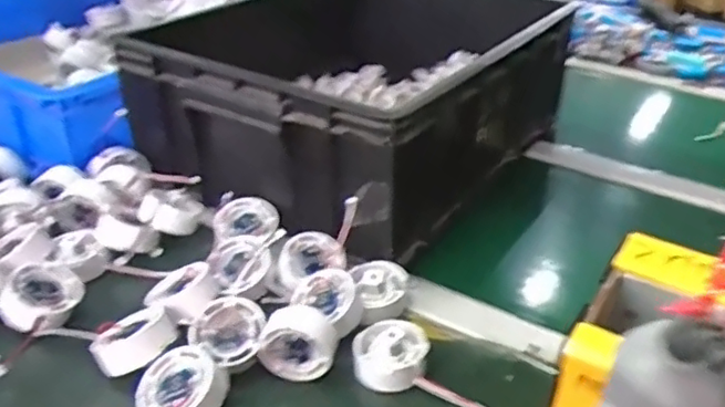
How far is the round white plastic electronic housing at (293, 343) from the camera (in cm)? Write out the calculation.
Edges: (258, 342), (339, 342)
Physical size ≈ 6.2 cm
Apparent size = 339 − 258 = 81 px
Focal length ≈ 670 px
Distance from the camera = focal length × physical size / apparent size = 670 × 6.2 / 81 = 51.3 cm
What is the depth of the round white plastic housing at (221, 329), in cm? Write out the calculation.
Edges: (194, 319), (254, 362)
Physical size ≈ 5.8 cm
Apparent size = √((254 − 194)² + (362 − 319)²) = 74 px
Distance from the camera = focal length × physical size / apparent size = 670 × 5.8 / 74 = 52.5 cm
